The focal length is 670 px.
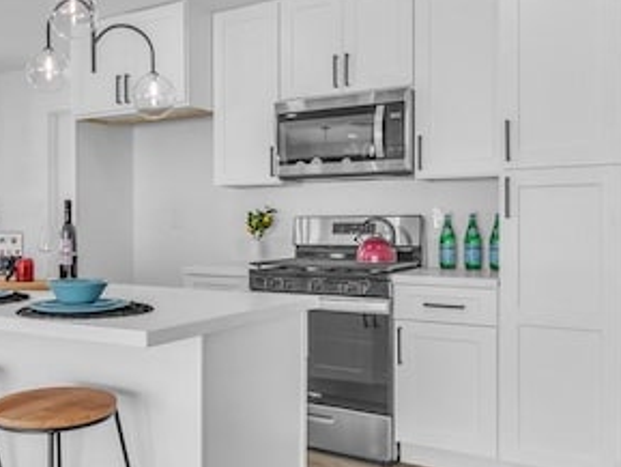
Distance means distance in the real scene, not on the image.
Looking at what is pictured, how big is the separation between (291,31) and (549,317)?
2.10 meters

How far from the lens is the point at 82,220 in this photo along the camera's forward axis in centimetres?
475

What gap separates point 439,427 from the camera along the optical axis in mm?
3355

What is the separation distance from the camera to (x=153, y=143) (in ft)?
16.6

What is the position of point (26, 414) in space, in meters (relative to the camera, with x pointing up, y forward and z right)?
(-0.45, 1.58, -0.71)

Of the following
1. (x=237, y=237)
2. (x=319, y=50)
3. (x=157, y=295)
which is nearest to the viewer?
(x=157, y=295)

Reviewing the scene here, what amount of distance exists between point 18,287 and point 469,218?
8.08ft

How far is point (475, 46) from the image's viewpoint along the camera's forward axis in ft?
11.7

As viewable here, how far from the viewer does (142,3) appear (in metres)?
4.00

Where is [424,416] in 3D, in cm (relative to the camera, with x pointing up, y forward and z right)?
(-89, 338, 53)

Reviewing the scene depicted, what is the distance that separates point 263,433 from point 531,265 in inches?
66.0

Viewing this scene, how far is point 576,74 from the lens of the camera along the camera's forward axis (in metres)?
3.12

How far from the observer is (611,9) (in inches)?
121

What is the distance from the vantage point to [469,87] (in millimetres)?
3572

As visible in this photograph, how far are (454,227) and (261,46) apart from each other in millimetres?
1557

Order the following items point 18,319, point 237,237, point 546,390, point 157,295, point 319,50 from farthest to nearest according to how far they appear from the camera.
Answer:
point 237,237, point 319,50, point 546,390, point 157,295, point 18,319

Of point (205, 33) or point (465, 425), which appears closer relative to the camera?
point (465, 425)

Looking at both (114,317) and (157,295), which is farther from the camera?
(157,295)

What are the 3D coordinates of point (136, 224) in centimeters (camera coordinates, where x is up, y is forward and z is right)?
(7, 517, -139)

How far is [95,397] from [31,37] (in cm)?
356

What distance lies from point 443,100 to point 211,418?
2.40 m

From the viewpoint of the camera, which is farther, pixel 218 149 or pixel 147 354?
pixel 218 149

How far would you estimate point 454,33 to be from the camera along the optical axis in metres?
3.59
